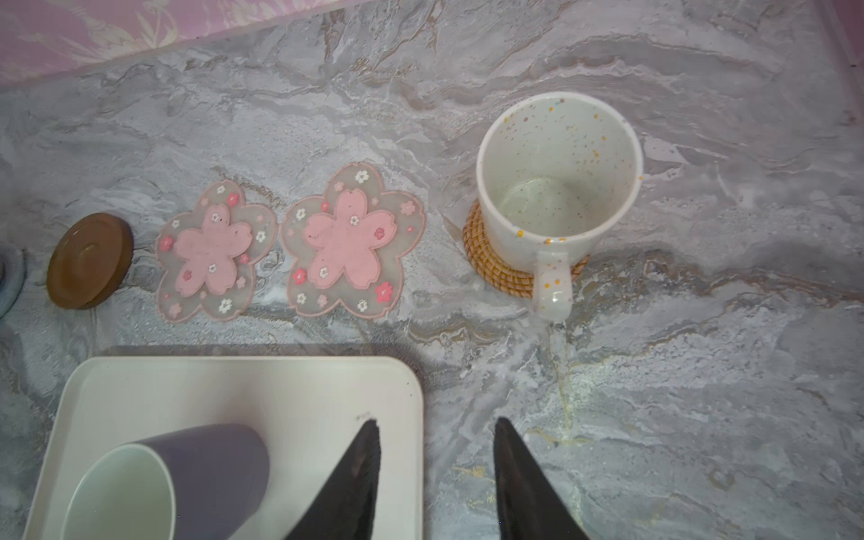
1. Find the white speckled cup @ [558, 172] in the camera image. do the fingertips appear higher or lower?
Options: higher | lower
lower
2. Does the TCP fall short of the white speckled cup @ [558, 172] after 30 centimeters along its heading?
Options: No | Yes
No
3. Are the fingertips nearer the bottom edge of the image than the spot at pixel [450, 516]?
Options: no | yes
no
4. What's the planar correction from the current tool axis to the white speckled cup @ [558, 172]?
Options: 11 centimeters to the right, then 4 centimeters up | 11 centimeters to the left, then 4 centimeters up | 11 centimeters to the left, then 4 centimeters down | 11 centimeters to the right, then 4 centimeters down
11 centimeters to the right, then 4 centimeters up
